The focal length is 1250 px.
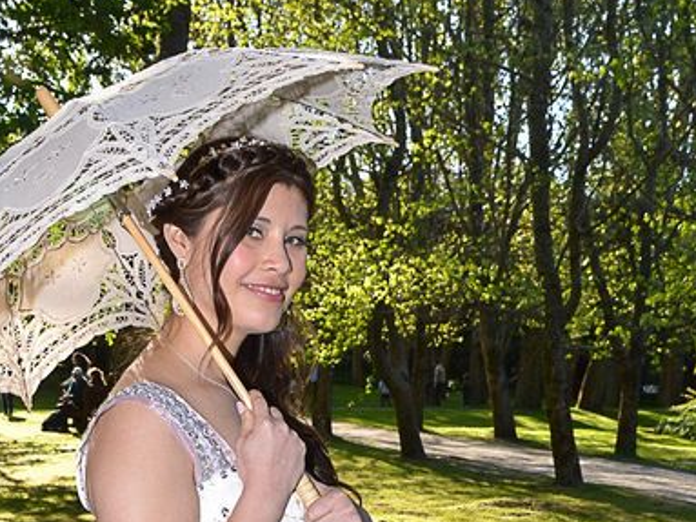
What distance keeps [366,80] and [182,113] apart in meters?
1.04

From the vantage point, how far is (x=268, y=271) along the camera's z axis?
3.19 m

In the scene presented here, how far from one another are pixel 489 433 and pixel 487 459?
7.77m

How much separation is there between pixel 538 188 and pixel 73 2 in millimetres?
8053

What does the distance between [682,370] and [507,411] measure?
21584mm

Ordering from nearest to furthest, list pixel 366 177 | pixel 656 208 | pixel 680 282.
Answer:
1. pixel 680 282
2. pixel 656 208
3. pixel 366 177

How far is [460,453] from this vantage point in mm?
28052

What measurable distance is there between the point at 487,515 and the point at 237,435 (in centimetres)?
1495

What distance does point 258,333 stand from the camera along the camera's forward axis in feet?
11.6

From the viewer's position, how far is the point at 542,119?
19.7 meters

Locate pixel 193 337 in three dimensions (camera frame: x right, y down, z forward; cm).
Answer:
(-40, 20, 326)

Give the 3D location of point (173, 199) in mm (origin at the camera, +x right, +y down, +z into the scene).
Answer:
(-456, -161, 3253)

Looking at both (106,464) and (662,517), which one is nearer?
(106,464)

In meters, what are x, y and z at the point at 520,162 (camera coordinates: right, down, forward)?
(3.59, -2.04, 25.93)

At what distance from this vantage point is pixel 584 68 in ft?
59.3

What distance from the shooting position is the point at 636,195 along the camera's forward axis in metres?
21.6

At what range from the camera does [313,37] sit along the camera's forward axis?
21690mm

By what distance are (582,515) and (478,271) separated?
4106 mm

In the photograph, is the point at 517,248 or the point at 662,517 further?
the point at 517,248

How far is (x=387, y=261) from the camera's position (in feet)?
71.9

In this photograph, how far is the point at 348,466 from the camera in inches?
945

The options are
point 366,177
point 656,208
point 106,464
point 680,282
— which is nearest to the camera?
point 106,464

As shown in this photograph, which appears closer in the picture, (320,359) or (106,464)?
(106,464)
